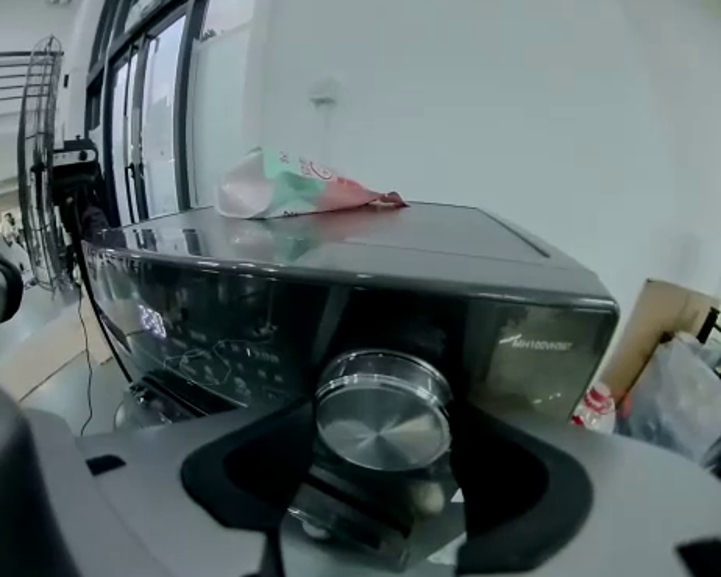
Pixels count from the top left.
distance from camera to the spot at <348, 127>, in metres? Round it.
around 0.74 m
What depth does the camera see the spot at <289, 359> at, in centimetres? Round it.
around 11 cm
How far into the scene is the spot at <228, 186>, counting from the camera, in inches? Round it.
around 10 in
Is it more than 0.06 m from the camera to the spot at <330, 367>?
yes
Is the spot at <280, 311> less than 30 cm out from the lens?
yes
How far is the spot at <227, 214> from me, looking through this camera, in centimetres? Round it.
around 29 cm
